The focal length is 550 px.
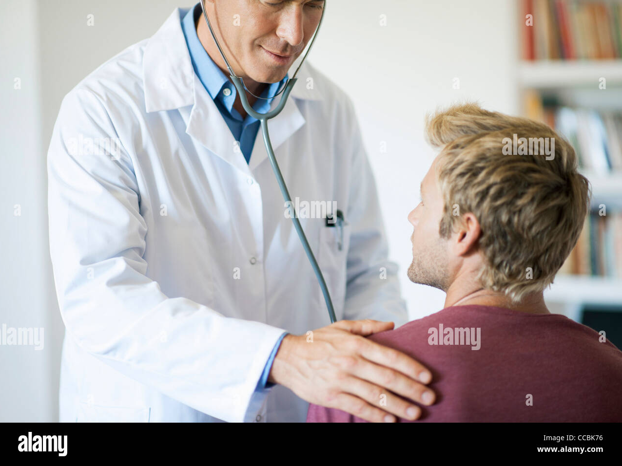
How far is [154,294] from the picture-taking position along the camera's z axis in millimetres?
887

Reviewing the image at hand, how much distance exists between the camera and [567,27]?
77.5 inches

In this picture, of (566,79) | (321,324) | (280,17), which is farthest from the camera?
(566,79)

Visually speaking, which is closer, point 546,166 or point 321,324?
point 546,166

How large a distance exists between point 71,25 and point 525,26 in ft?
4.97

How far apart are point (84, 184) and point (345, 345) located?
20.4 inches

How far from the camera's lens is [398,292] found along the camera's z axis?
1.34 meters

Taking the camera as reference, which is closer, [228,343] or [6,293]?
[228,343]

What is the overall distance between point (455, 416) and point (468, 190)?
34 centimetres

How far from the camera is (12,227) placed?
159 centimetres

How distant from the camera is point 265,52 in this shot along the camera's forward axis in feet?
3.48

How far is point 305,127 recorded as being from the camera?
1.27 metres

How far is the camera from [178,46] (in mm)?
1132

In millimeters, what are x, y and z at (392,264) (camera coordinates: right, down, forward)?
(205, 78, 1395)

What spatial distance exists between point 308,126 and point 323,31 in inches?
38.2

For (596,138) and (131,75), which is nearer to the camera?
(131,75)

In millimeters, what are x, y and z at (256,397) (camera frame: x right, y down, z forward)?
(-84, 252, 848)

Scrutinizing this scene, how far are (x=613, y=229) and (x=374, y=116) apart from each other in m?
0.96

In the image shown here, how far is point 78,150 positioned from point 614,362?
3.06ft

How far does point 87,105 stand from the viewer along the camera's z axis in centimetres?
102

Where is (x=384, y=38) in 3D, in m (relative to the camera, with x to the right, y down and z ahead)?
(0.28, -0.73, 2.08)

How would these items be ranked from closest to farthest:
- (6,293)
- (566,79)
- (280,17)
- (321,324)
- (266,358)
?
1. (266,358)
2. (280,17)
3. (321,324)
4. (6,293)
5. (566,79)

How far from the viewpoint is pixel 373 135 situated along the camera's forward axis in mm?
2131
